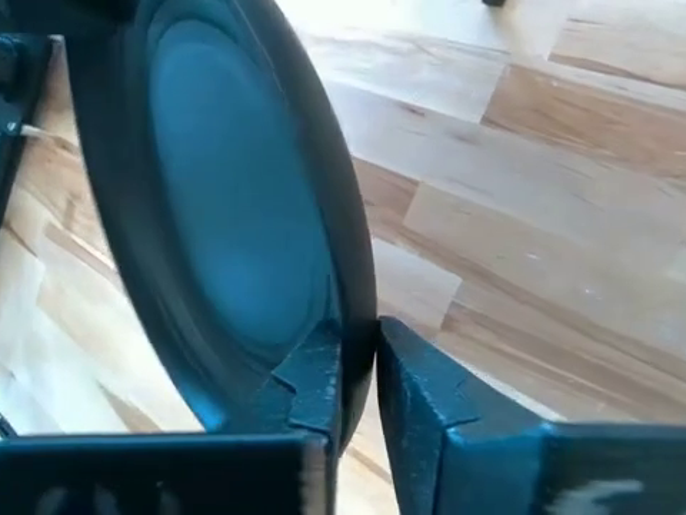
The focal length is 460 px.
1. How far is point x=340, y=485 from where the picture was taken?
311mm.
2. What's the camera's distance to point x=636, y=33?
252mm.
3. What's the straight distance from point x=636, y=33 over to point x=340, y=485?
319mm.
